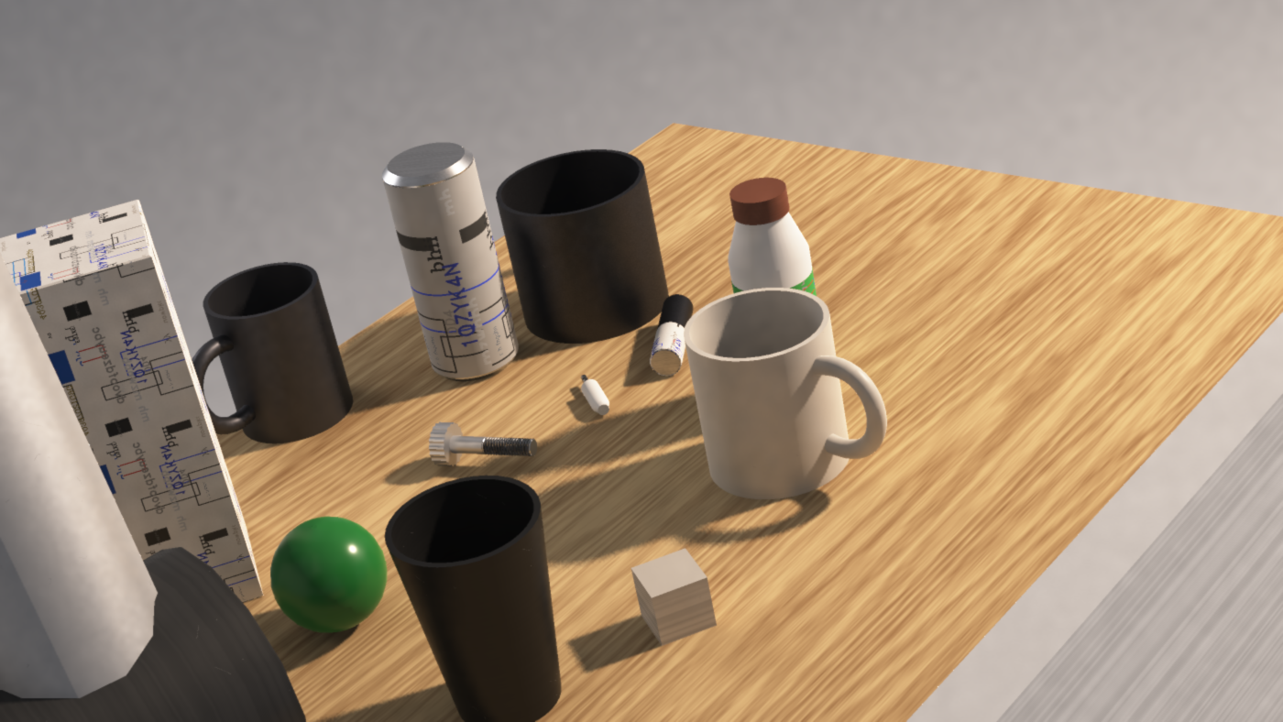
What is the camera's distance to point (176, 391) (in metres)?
0.992

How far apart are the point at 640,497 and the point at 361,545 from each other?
6.17 inches

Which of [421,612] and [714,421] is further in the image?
[714,421]

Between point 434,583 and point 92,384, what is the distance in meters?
0.217

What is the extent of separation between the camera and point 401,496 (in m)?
1.116

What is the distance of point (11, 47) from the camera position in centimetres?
438.6

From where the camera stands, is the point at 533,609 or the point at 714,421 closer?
the point at 533,609

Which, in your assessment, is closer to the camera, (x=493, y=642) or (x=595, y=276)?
(x=493, y=642)

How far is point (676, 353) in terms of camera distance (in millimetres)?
1169

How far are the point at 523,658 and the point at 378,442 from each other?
11.59 inches

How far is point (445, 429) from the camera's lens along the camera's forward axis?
44.22 inches

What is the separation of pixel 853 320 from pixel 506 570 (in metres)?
0.382

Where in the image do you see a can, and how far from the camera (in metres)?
(451, 260), 1.171 metres

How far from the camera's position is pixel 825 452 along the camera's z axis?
1046 mm

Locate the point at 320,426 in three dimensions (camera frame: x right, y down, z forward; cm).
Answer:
(-18.6, 3.8, 119.1)

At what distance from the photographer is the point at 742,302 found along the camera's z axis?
3.522ft

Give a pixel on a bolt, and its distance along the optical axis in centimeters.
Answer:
[456, 444], 112.4 centimeters

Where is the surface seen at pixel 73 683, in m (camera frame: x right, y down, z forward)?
(-0.205, 0.116, 0.743)

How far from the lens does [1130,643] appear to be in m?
0.564
